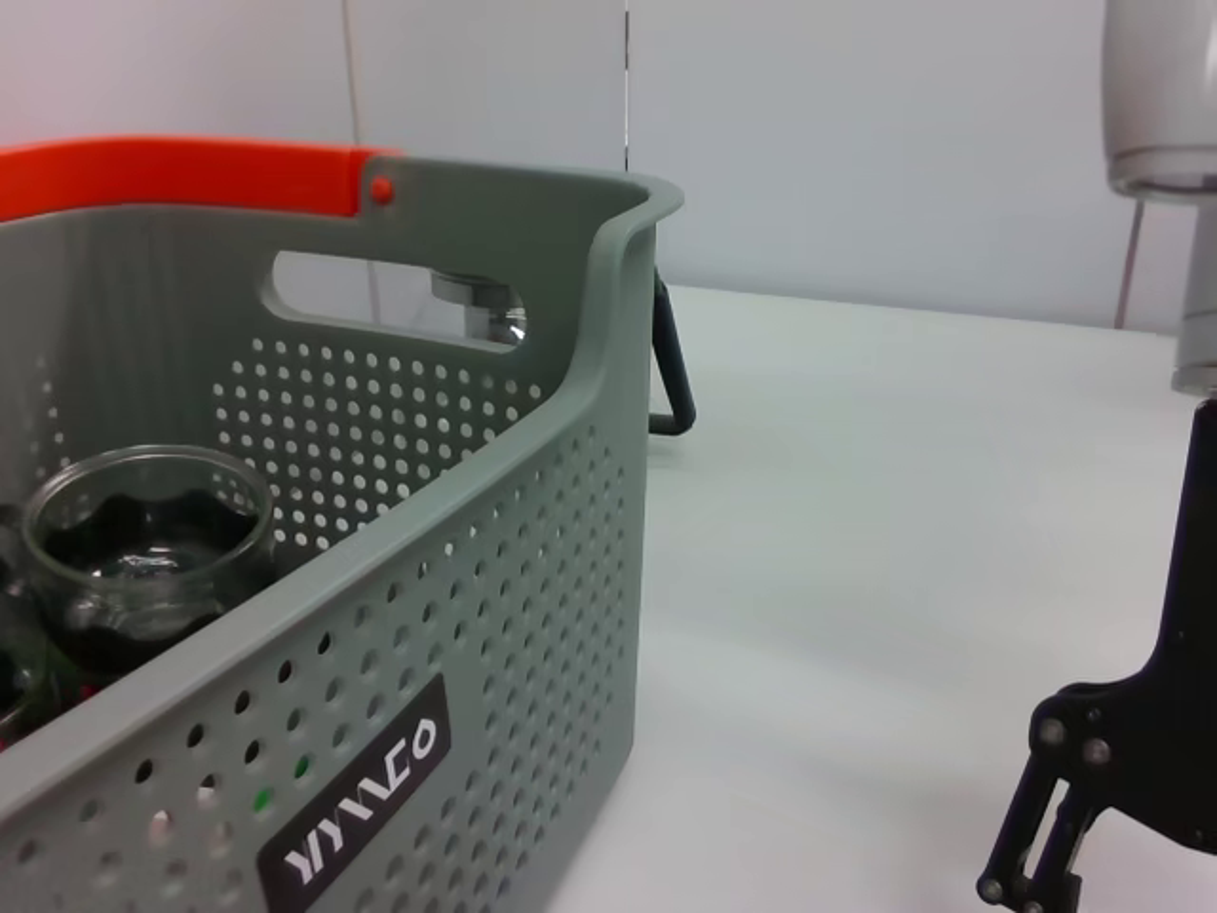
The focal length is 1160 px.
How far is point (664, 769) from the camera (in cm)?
39.4
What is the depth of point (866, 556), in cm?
53.0
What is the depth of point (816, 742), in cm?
40.6
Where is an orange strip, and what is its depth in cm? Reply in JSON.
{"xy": [111, 170], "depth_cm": 42.8}
